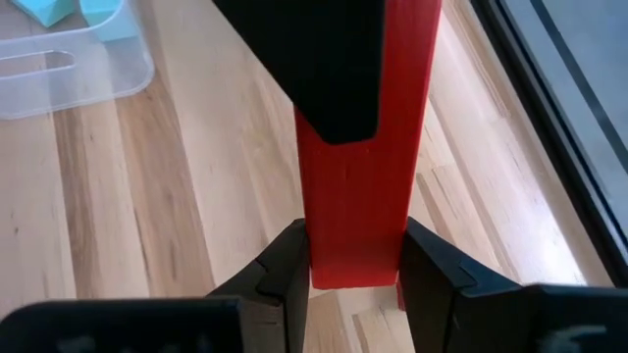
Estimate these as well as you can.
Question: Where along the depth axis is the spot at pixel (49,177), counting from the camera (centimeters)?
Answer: 23.1 centimetres

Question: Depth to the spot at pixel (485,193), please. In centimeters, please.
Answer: 28.6 centimetres

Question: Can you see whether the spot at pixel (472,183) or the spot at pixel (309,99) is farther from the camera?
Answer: The spot at pixel (472,183)

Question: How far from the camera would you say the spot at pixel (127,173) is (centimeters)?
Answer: 24.1 centimetres

